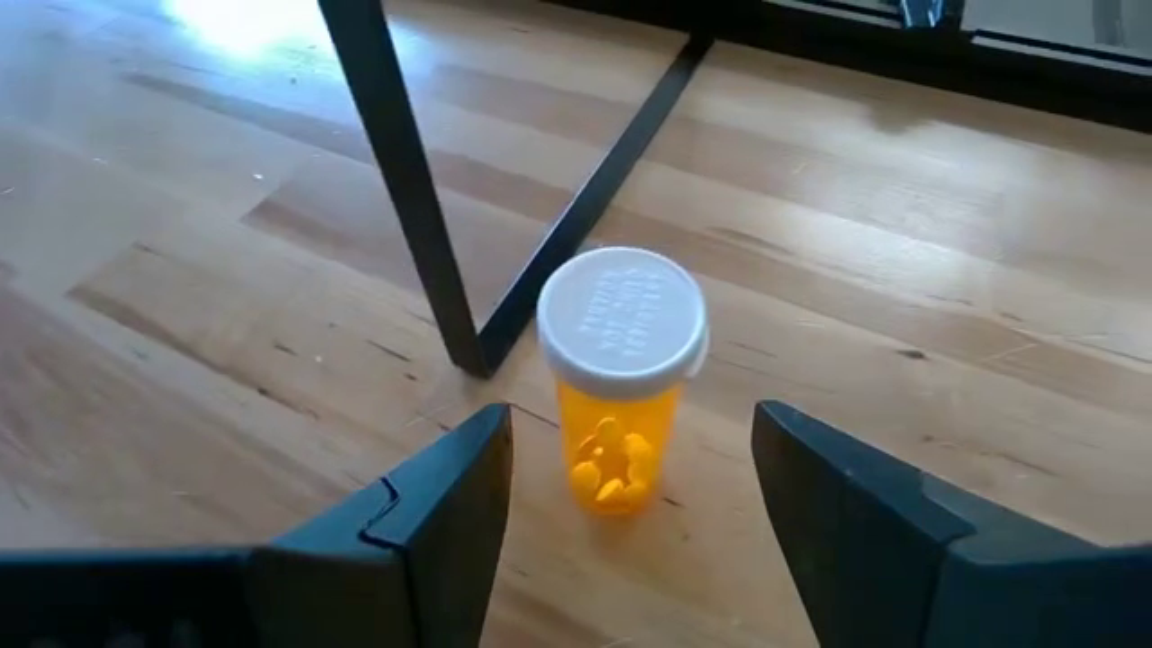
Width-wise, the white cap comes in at 25 mm.
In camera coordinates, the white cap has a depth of 85 mm.
